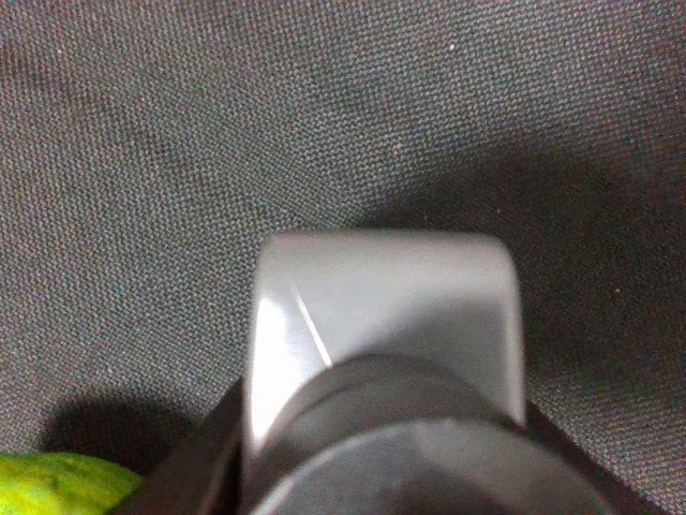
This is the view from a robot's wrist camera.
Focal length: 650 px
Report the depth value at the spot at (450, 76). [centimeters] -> 19.5 centimeters
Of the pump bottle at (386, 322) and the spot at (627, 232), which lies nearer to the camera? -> The pump bottle at (386, 322)
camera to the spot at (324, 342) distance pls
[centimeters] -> 8.8 centimeters
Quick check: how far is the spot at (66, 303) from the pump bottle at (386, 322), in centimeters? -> 14.4 centimeters
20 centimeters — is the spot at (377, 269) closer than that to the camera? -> Yes
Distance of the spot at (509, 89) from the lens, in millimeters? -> 193 millimeters
